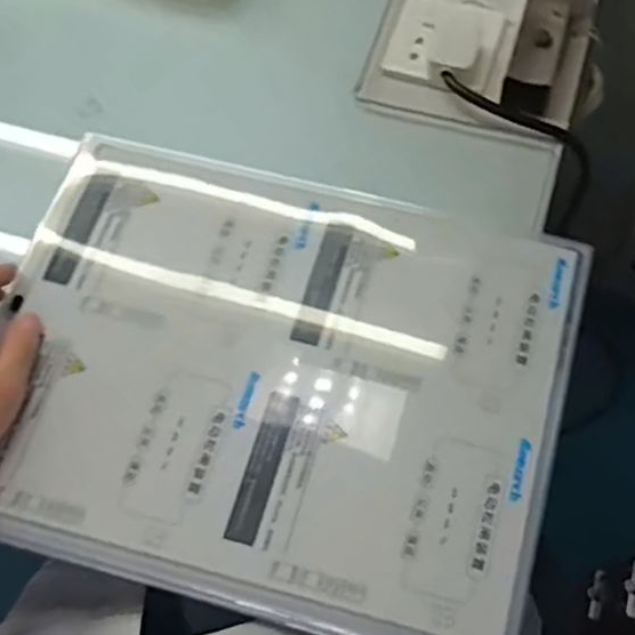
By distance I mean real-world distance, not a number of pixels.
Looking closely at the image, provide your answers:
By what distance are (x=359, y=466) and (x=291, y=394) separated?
65 millimetres

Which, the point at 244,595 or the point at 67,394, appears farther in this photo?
the point at 67,394

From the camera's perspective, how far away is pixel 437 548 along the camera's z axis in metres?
0.43

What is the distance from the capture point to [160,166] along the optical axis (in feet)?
1.84

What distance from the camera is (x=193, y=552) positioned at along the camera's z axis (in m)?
0.45

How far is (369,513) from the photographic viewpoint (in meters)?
0.44

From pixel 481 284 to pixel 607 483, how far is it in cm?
60.9

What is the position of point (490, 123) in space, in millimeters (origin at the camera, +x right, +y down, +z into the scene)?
(140, -155, 581)

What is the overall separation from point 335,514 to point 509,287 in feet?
0.64

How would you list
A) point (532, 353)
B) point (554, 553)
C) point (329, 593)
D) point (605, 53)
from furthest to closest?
point (554, 553) > point (605, 53) > point (532, 353) > point (329, 593)

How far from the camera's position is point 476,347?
47.8 centimetres

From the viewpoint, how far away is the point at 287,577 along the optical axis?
17.01 inches

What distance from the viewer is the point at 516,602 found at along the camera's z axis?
0.41m

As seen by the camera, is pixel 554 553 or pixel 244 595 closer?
pixel 244 595

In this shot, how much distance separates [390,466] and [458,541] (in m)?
0.06

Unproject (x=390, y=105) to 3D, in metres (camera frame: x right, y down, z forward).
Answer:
(0.059, -0.167, 0.583)

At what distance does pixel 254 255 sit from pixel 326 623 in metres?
0.25

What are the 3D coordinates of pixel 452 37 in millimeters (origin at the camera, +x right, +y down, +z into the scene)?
(113, -232, 606)

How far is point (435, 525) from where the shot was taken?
1.422 feet

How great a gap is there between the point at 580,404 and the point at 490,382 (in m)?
0.60

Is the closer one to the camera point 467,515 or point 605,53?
point 467,515

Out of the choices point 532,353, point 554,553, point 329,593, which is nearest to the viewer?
point 329,593

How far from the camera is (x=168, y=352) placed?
1.625ft
